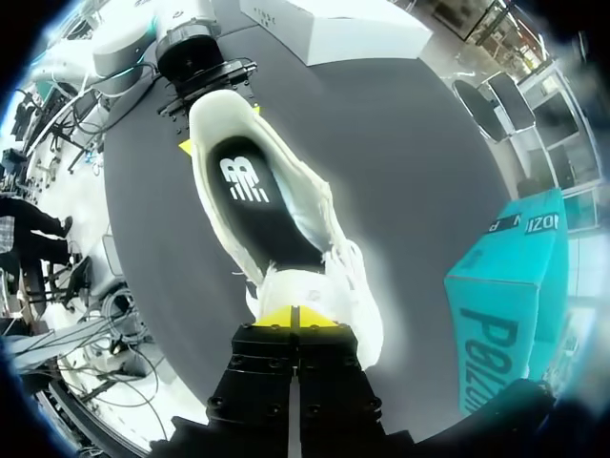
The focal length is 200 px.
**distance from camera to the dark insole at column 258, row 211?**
18.6 cm

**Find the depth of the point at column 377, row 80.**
25.2 cm

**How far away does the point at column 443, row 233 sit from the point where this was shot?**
23.2 cm

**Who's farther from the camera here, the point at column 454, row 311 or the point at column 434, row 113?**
the point at column 434, row 113

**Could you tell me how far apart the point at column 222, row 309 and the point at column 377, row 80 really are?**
41.3 cm

